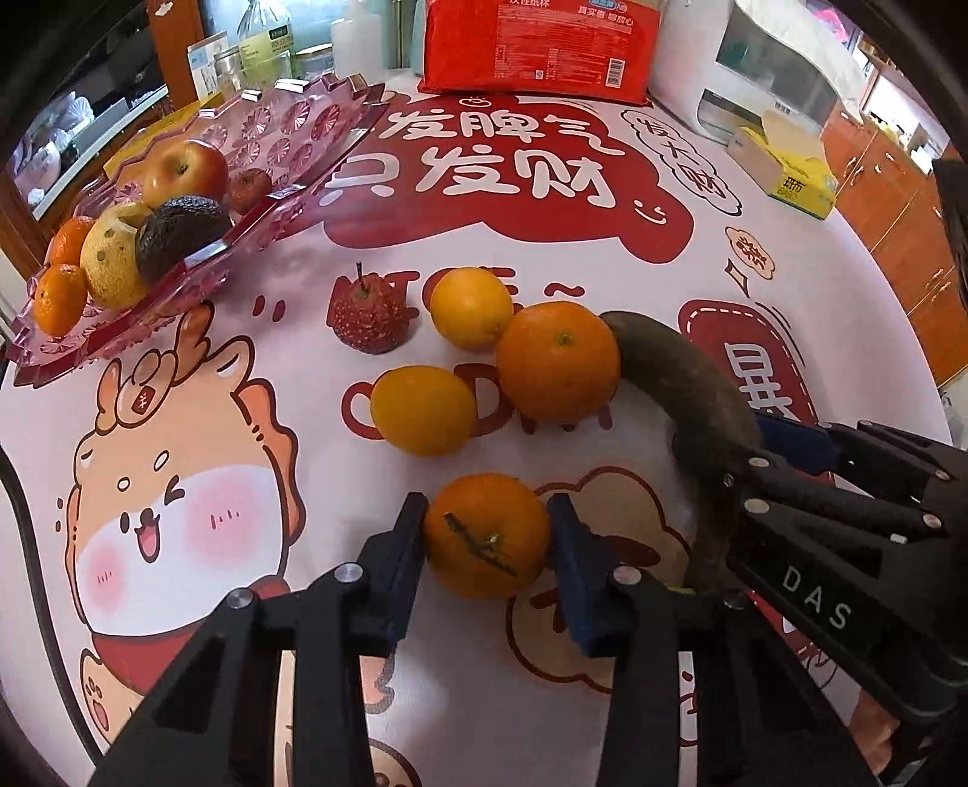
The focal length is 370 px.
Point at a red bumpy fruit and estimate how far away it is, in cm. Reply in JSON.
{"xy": [366, 315], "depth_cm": 13.3}
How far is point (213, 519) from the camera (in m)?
0.12
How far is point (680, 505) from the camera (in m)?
0.13
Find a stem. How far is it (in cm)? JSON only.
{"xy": [478, 545], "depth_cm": 9.3}
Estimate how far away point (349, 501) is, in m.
0.13
